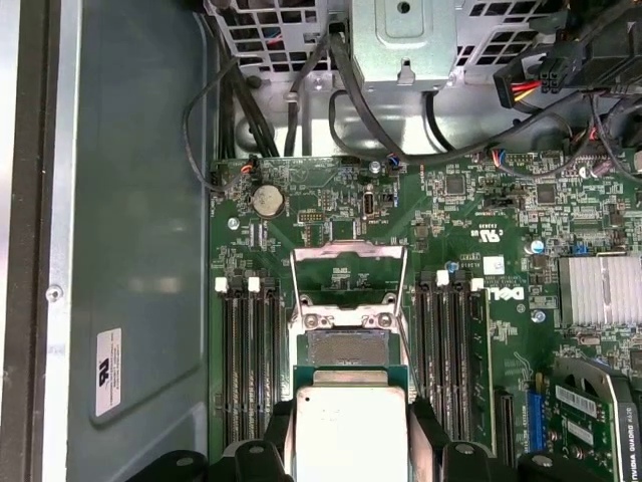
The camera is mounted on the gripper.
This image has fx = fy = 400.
1. Compare the depth of the surface at <152, 465> and the green motherboard at <331, 205>; which is closer to the camera? Tell me briefly.
Going with the surface at <152, 465>.
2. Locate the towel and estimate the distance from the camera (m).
I don't see any towel in this image.
3. Locate a round coin battery with one point.
<266, 201>
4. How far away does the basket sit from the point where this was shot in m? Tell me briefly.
I can't see the basket here.
